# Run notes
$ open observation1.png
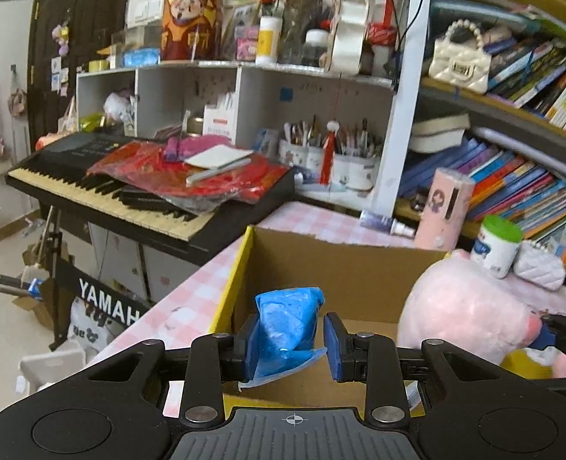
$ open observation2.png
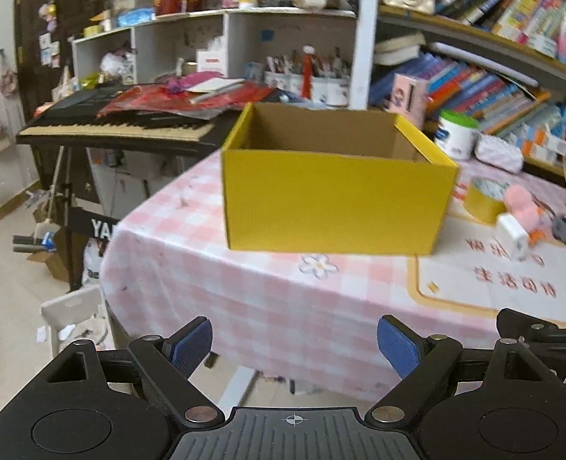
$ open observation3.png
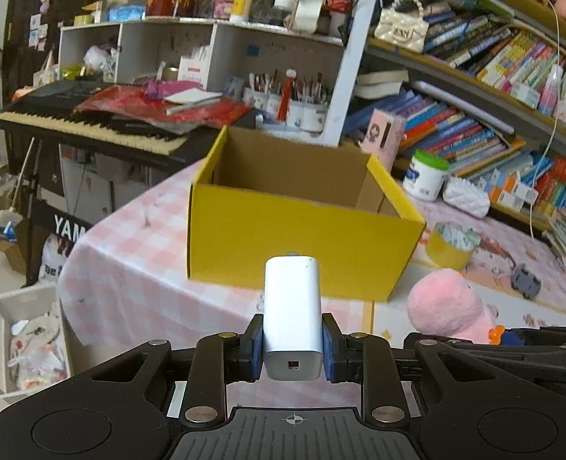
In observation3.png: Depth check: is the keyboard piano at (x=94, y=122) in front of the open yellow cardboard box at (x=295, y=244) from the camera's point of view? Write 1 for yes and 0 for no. 0
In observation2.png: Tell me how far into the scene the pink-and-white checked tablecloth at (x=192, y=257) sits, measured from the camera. Estimated at 355 millimeters.
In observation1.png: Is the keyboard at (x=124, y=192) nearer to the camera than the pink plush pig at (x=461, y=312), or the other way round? The pink plush pig.
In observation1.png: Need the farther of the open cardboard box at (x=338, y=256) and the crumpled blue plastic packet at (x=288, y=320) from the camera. The open cardboard box sits farther back.
